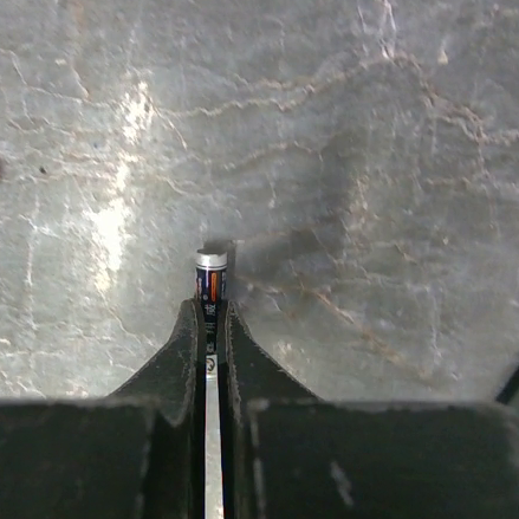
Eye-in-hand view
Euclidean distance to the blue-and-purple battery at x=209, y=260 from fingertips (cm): 1.8
